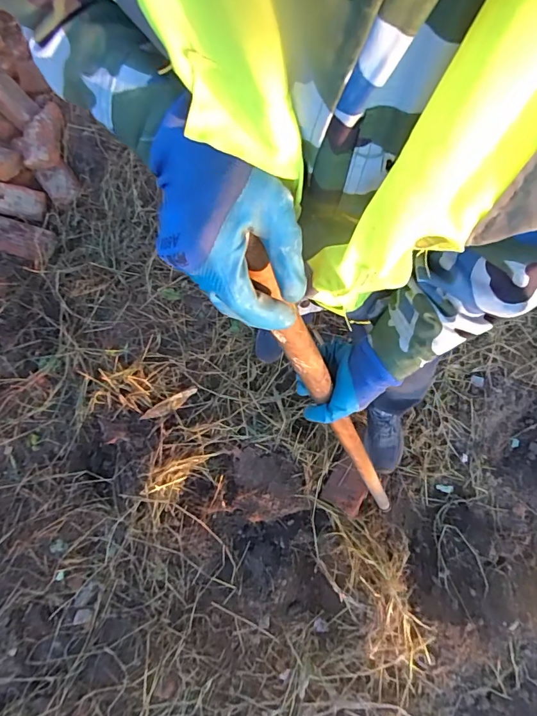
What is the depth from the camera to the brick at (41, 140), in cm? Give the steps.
Edge pixels: (48, 101), (44, 169)
Actual size parallel to the image plane ≈ 24.8 cm
Apparent size = √((48 − 44)² + (169 − 101)²) = 68 px
Focal length ≈ 420 px
Distance from the camera = focal length × actual size ÷ apparent size = 420 × 24.8 ÷ 68 = 153.2 cm
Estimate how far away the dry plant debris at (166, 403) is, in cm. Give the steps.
Edge pixels: (141, 419), (197, 388)
Actual size parallel to the image plane ≈ 19.5 cm
Apparent size = √((197 − 141)² + (419 − 388)²) = 64 px
Distance from the camera = focal length × actual size ÷ apparent size = 420 × 19.5 ÷ 64 = 128.0 cm
